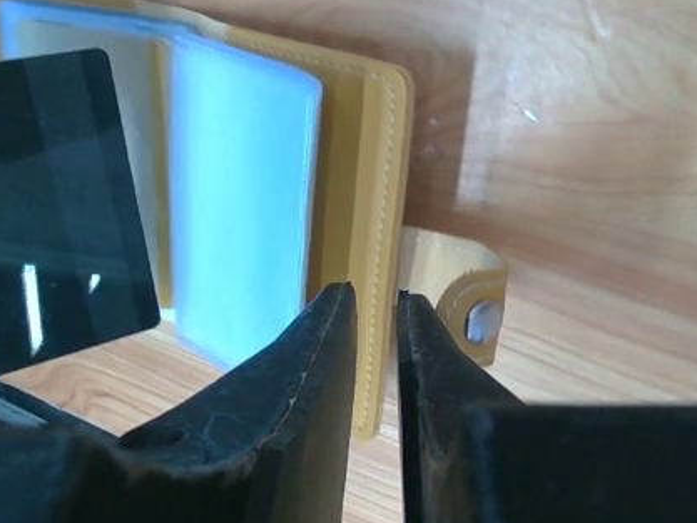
Tell me the distance from the camera to the point at column 221, row 304. Tell me briefly. -> I'd estimate 21.9 cm.
What's the straight distance from the point at column 545, row 214 over to the point at column 333, row 179? Tell me briefly. -> 5.6 cm
Of the point at column 647, row 166 and the point at column 333, row 179, which is a longer way from the camera? Tell me briefly. -> The point at column 333, row 179 sits farther back.
Find the depth of the point at column 102, row 360. Tell me briefly. -> Maybe 27.9 cm.
How far into the scene is the point at column 306, row 154, counting from the camera? Use a full sentence. -> The camera is 18.4 cm from the point at column 306, row 154.
